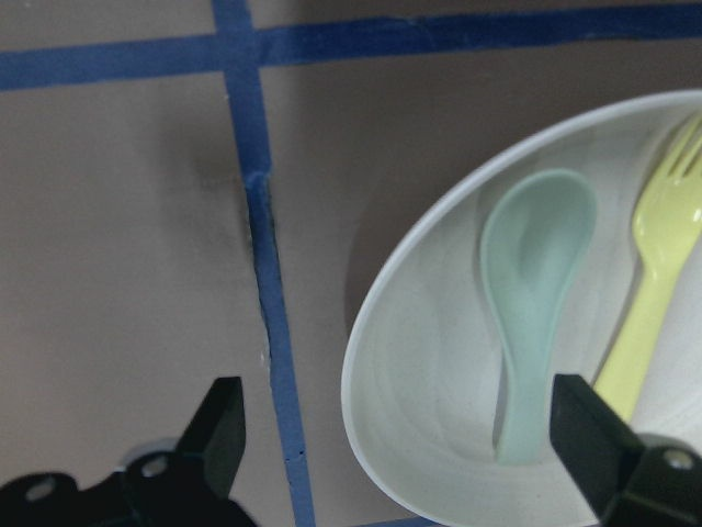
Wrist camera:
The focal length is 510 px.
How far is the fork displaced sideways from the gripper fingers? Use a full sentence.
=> The TCP must translate sideways to align with the fork, by 9cm to the right.
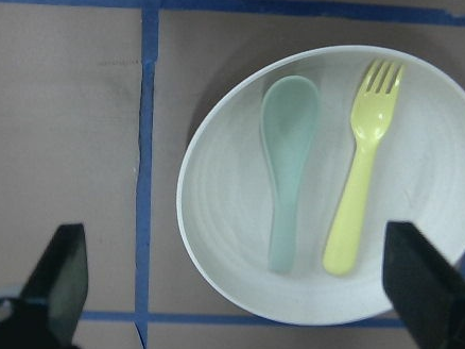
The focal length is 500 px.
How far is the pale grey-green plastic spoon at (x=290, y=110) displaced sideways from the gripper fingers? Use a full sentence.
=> The TCP must translate sideways to align with the pale grey-green plastic spoon, by 4cm to the right.
